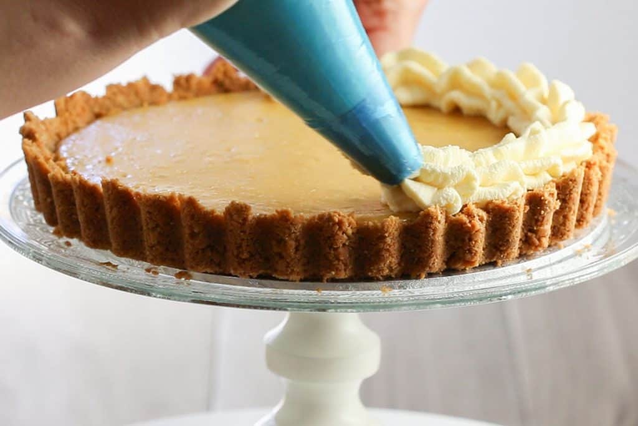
The tart lies at roughly 63.1 centimetres from the camera.
Between the graham cracker crust at <288, 231> and the spot at pixel <75, 111>, the one that lies farther from the camera is the spot at pixel <75, 111>.
distance from the tart at <301, 184> to the graham cracker crust at <288, 231> is roughly 5.0 centimetres
In camera coordinates, the spot at pixel <383, 126> has a depth of 58.2 centimetres.
The camera sees the spot at pixel <630, 237> at a depth of 64.1 centimetres.
Going straight from the spot at pixel <630, 237> to the spot at pixel <383, 126> covers 13.2 centimetres.
As far as I can tell, the spot at pixel <172, 135> is 70.6 centimetres from the camera.
